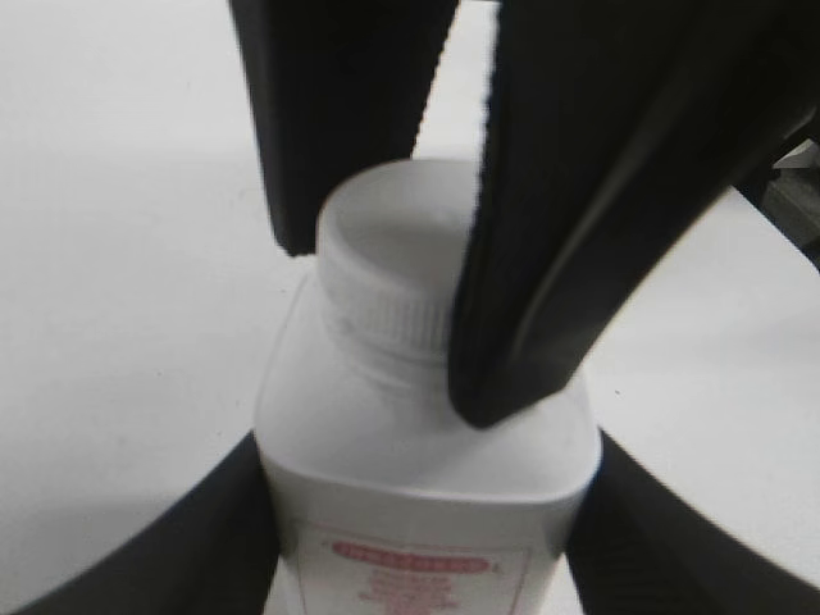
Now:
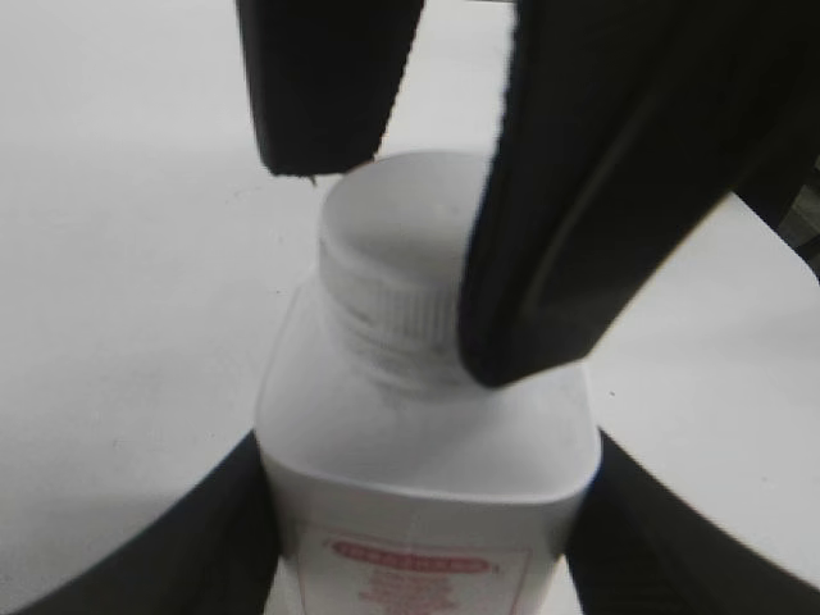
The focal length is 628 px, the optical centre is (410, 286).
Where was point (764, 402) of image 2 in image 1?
[767, 401]
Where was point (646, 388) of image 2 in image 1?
[649, 387]
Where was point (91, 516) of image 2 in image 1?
[98, 514]
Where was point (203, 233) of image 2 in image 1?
[208, 234]
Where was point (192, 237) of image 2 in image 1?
[198, 238]
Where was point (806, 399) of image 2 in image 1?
[810, 397]
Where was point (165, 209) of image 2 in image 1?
[171, 210]
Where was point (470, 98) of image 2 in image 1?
[474, 98]
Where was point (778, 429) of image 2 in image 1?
[781, 428]
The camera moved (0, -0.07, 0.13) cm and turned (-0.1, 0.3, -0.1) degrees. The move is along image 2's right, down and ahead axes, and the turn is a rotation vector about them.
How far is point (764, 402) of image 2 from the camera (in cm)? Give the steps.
Match in image 1: (767, 401)
Lens distortion: small
Corrected for the turn = (767, 401) rotated by (0.1, -0.3, 0.1) degrees = (762, 400)
Parallax in x = 762 - 764 = -2 px, too small to triangulate
Estimated depth ~ 24.6 cm
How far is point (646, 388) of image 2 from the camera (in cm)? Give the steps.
Match in image 1: (649, 387)
Lens distortion: small
Corrected for the turn = (649, 387) rotated by (0.1, -0.3, 0.1) degrees = (645, 386)
Parallax in y = 386 - 388 = -2 px, too small to triangulate
Estimated depth ~ 24.4 cm
